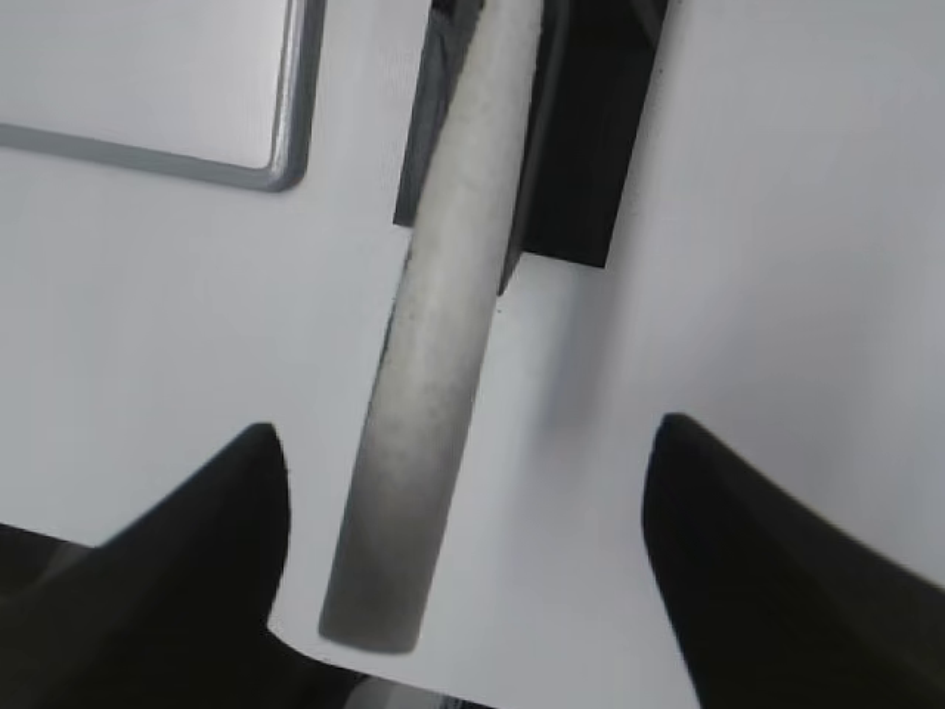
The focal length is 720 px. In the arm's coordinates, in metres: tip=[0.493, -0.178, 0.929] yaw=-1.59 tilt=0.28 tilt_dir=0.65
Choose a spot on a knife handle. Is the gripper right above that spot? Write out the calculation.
Knife handle: pixel (437, 341)
Where the gripper would land: (474, 461)
Gap right in the picture ≈ -0.006 m
Gap up in the picture ≈ 0.022 m
Picture right, in the arm's axes = (cos(yaw), sin(yaw)) = (cos(-1.59), sin(-1.59)) = (-0.019, -1.000)
Picture up, in the arm's axes = (-sin(yaw), cos(yaw)) = (1.000, -0.019)
Move = gap right × picture right + gap up × picture up = -0.006 × (-0.019, -1.000) + 0.022 × (1.000, -0.019) = (0.022, 0.006) m
New position = tip + move = (0.493, -0.178) + (0.022, 0.006) = (0.515, -0.172) m
Length of the move = √(0.022² + 0.006²) = 0.023 m
Lined up (within 0.02 m)? 0.023 ≥ 0.02, so no
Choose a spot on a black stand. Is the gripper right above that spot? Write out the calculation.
Black stand: pixel (591, 133)
Where the gripper would land: (474, 461)
Gap right in the picture ≈ 0.020 m
Gap up in the picture ≈ 0.062 m
Picture right, in the arm's axes = (cos(yaw), sin(yaw)) = (cos(-1.59), sin(-1.59)) = (-0.019, -1.000)
Picture up, in the arm's axes = (-sin(yaw), cos(yaw)) = (1.000, -0.019)
Move = gap right × picture right + gap up × picture up = 0.020 × (-0.019, -1.000) + 0.062 × (1.000, -0.019) = (0.062, -0.021) m
New position = tip + move = (0.493, -0.178) + (0.062, -0.021) = (0.555, -0.199) m
Length of the move = √(0.062² + (-0.021)²) = 0.065 m
Lined up (within 0.02 m)? 0.065 ≥ 0.02, so no
